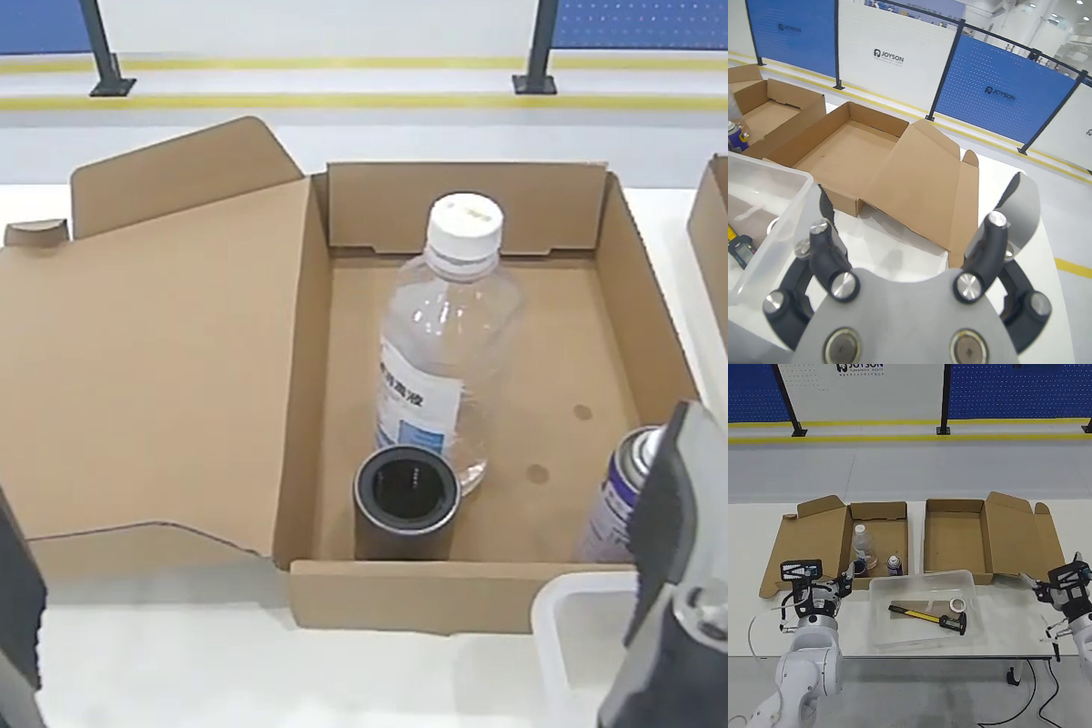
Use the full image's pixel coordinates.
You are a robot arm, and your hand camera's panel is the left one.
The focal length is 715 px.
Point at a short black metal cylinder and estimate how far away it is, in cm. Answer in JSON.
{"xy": [403, 502], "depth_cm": 35.4}
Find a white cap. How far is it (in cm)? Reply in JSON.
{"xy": [464, 230], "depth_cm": 28.6}
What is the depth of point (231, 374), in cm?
41.1
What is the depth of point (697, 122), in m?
2.127
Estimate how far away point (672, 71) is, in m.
2.297
